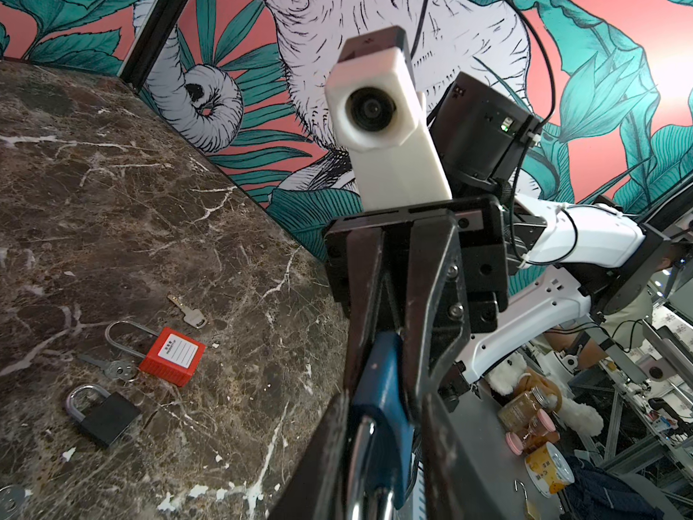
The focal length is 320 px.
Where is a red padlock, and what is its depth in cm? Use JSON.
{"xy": [171, 360], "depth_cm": 31.0}
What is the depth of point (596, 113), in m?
0.631
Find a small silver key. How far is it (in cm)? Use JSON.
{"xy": [193, 315], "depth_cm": 38.3}
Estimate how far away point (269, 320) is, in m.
0.467
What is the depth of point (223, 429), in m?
0.321
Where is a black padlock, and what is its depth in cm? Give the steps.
Position in the image: (108, 419)
Opposite edges: (73, 389), (123, 431)
Span in pixels = √((123 − 73)² + (431 − 389)²) = 65 px
True span ≈ 5.4 cm
Distance from the camera = focal length × true span / span in pixels = 320 × 5.4 / 65 = 26.6 cm
